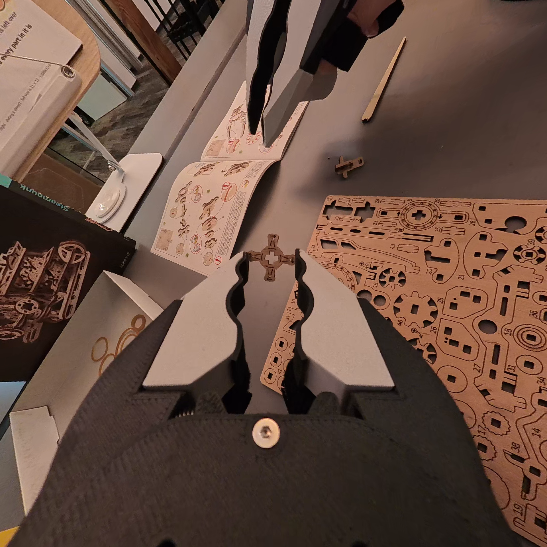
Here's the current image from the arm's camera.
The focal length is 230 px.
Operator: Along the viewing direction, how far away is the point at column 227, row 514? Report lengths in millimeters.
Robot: approx. 40 millimeters
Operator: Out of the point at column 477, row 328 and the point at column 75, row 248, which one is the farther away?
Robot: the point at column 75, row 248
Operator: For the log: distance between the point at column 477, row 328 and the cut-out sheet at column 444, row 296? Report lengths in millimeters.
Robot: approx. 23 millimeters
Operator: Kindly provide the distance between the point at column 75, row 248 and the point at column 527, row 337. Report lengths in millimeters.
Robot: approx. 394 millimeters
